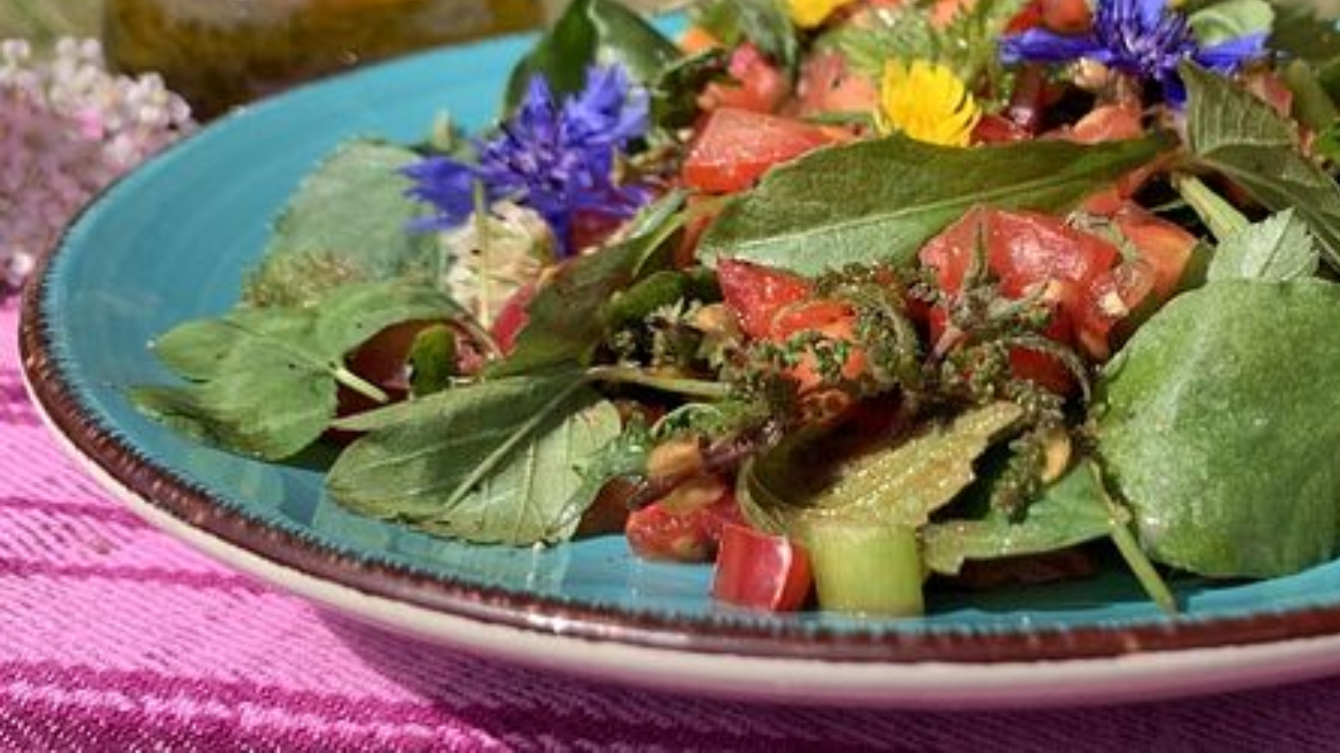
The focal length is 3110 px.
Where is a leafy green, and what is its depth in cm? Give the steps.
Location: (904, 194)
Edges: (706, 236), (1169, 140)
Span in the image = √((1169 - 706)² + (236 - 140)²) = 473 px
True span ≈ 7.2 cm
Depth = focal length × true span / span in the image = 3110 × 7.2 / 473 = 47.3 cm
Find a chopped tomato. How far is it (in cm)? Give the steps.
Location: (1022, 272)
Edges: (953, 224), (1076, 311)
Span in the image = √((1076 - 953)² + (311 - 224)²) = 151 px
True span ≈ 2.2 cm
Depth = focal length × true span / span in the image = 3110 × 2.2 / 151 = 45.3 cm
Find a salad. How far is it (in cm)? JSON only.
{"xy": [977, 290], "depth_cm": 44.3}
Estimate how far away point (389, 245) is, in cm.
55.2
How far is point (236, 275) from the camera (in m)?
0.535
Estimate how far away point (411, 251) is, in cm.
55.6
